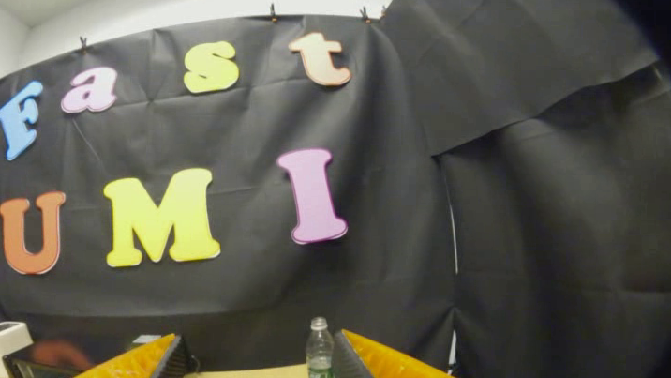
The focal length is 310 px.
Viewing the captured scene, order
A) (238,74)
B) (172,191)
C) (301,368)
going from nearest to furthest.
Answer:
(301,368) → (172,191) → (238,74)

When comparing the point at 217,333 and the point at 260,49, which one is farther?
the point at 260,49

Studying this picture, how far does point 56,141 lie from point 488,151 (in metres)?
1.364

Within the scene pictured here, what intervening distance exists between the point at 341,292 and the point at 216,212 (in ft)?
1.580

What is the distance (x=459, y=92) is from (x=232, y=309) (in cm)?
99.3

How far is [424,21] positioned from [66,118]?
4.271 feet

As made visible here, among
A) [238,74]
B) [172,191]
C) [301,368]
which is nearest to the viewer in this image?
[301,368]

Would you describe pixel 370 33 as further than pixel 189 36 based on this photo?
Yes

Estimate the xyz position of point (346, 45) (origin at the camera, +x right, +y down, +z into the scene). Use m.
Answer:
(0.084, -0.659, 1.104)

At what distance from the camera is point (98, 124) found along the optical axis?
75.4cm

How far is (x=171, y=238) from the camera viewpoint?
2.568 feet

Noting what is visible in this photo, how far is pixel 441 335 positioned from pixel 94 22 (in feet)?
7.006

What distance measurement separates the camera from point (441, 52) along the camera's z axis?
2.741 ft

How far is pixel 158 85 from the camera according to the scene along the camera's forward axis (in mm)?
856

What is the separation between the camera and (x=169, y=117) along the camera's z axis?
2.780 feet

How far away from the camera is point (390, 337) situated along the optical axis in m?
0.904

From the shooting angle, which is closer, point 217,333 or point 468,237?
point 217,333

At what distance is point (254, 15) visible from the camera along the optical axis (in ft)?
3.420

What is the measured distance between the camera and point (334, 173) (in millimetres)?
967

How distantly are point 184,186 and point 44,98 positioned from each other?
730 millimetres

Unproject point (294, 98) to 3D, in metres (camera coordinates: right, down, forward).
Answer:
(-0.124, -0.357, 0.990)

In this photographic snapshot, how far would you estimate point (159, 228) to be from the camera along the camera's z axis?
30.35 inches

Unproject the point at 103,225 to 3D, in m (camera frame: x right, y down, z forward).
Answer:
(-0.691, 0.113, 0.702)
